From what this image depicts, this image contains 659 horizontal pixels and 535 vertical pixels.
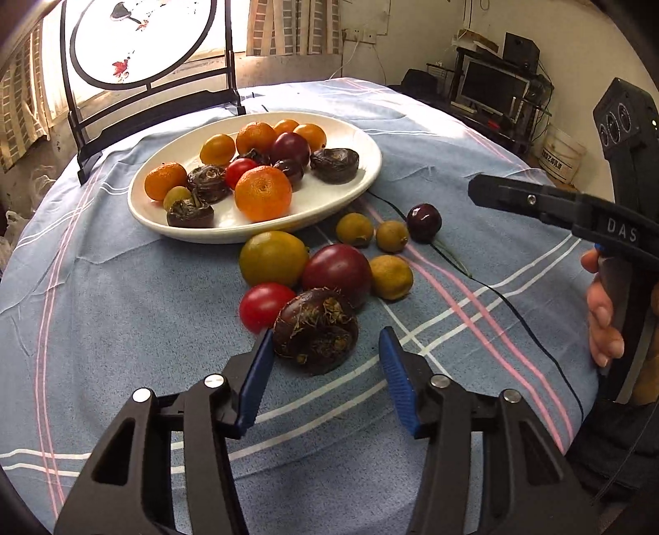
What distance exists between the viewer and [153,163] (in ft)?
0.73

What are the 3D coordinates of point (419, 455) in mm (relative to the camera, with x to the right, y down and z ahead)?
(45, 90, 92)

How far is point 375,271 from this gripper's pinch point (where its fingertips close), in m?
0.05

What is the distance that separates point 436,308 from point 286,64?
1.28 meters

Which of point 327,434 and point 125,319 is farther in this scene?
point 125,319

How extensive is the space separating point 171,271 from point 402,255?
0.17 m

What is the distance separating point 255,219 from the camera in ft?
0.59

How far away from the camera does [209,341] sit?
0.13 meters

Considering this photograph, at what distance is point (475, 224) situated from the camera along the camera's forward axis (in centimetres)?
20.9

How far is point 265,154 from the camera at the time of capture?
9.09 inches

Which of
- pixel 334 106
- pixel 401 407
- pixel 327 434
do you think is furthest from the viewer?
pixel 334 106

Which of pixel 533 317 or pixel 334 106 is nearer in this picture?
pixel 533 317

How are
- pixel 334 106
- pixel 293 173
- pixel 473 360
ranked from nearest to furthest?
pixel 473 360 → pixel 293 173 → pixel 334 106

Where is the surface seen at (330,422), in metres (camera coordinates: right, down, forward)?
(0.002, 0.074, 0.107)

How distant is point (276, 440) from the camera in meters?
0.10

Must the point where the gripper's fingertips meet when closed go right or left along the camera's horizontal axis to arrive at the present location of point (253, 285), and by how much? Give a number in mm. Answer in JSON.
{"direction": "left", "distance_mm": 42}

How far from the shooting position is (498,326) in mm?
138

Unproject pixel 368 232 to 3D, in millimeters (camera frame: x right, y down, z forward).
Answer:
(30, -26, 175)

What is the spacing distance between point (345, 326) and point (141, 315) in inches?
5.37

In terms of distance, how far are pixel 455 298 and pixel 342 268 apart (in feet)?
0.28

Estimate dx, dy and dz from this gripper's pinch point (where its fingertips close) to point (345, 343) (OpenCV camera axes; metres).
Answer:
(0.009, -0.002, -0.020)

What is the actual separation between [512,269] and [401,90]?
1.35m

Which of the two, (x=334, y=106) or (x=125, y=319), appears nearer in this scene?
(x=125, y=319)

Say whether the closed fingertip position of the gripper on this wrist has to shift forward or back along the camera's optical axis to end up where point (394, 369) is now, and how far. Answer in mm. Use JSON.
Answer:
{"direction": "back", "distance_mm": 39}

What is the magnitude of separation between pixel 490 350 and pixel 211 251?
0.668ft

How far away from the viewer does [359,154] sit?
24.2 centimetres

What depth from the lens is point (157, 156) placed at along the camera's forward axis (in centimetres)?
22.7
